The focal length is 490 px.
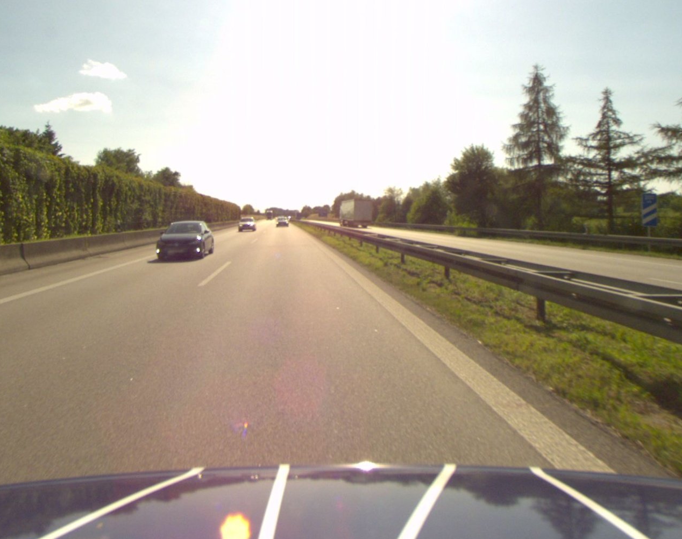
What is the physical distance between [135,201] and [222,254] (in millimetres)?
13910

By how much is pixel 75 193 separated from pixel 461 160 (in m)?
34.6

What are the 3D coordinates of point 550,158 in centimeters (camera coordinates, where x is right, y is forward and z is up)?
(1508, 3751, 833)

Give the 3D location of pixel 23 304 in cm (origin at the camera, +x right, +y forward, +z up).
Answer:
(-657, 947, -72)

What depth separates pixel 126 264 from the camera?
673 inches

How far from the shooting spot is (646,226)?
77.4 ft

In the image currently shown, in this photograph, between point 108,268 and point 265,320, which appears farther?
point 108,268

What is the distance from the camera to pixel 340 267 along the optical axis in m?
15.0

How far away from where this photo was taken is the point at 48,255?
1633cm

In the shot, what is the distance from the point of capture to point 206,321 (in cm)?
774

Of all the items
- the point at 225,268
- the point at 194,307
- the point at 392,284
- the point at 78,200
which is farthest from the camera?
the point at 78,200

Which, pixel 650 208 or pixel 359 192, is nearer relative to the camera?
pixel 650 208

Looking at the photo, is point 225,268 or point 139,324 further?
point 225,268

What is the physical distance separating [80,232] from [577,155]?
1116 inches

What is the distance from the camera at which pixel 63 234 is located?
68.0ft

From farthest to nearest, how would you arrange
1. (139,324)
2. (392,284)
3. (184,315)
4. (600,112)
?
(600,112) > (392,284) > (184,315) > (139,324)

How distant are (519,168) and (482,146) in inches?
362

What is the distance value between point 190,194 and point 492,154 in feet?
98.7

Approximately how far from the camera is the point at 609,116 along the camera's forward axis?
30303 millimetres

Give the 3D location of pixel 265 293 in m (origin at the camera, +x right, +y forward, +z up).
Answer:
(-1.68, 10.33, -0.49)

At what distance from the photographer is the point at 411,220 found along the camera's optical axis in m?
68.6

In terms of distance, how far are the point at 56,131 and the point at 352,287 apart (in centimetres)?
8061

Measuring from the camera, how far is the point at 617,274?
14.7 meters
